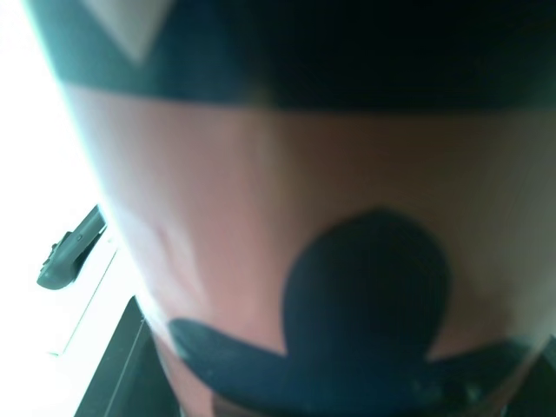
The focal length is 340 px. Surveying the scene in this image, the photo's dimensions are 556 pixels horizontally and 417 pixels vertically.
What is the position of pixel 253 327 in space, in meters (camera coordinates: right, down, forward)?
(-0.005, 0.021, 0.061)

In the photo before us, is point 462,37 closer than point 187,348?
Yes

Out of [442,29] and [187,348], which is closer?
[442,29]

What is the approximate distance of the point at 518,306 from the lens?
65 millimetres

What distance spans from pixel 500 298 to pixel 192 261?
2.24 inches

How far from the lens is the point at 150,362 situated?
0.068 meters

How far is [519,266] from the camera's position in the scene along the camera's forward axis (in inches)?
2.43

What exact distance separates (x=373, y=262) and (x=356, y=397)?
28 millimetres

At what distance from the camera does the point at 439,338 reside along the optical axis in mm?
61

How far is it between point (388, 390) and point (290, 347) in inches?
0.80

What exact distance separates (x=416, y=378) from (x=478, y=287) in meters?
0.020

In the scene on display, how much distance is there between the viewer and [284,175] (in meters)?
0.051

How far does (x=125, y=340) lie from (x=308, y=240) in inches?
1.70

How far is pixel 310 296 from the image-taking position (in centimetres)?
5.7

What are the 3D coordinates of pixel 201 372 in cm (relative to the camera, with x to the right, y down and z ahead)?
(-1.5, 3.3, 6.8)

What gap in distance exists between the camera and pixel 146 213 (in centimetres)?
6.1

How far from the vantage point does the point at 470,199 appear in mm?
54

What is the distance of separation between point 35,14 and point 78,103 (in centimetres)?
1.4

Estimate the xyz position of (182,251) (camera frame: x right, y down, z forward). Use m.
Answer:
(-0.017, 0.008, 0.060)

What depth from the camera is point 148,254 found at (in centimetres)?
6.4
